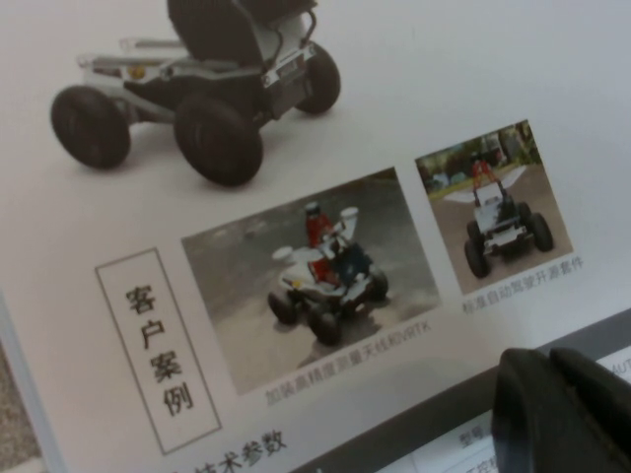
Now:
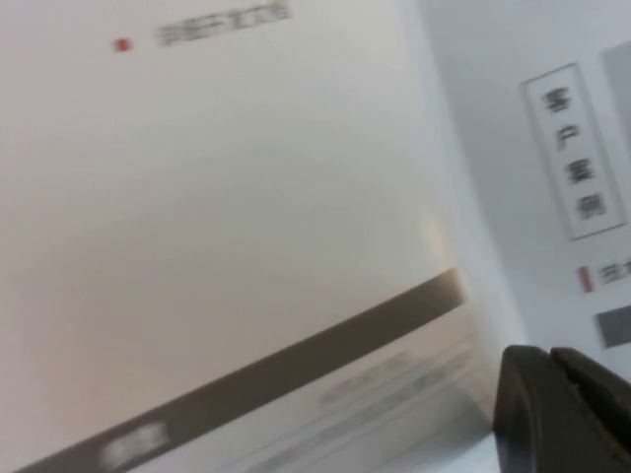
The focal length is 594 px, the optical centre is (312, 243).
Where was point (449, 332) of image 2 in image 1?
out of view
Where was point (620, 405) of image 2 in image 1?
on the gripper
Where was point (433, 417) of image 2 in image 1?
out of view
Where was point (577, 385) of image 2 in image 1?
on the gripper
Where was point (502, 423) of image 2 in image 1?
on the gripper
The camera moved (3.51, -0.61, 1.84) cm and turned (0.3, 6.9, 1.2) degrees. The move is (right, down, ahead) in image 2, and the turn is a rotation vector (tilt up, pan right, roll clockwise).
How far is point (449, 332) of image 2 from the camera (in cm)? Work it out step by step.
Match in image 1: out of view, so can't triangulate
Estimated depth: about 14.0 cm
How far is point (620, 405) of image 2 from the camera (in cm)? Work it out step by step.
Match in image 1: it moves with the camera, so can't triangulate
Estimated depth: about 8.8 cm
